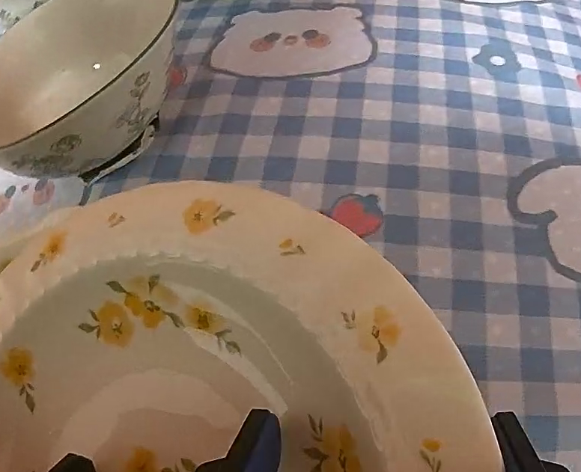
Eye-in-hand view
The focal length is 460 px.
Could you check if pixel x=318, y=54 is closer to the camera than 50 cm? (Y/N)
Y

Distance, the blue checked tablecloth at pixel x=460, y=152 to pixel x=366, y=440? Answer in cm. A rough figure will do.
approx. 17 cm

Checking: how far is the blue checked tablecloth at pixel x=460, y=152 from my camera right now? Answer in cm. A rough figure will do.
approx. 22 cm

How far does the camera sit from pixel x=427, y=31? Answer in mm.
approx. 269 mm

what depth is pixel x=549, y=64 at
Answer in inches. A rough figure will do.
approx. 10 in

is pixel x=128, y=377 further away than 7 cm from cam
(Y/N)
Y

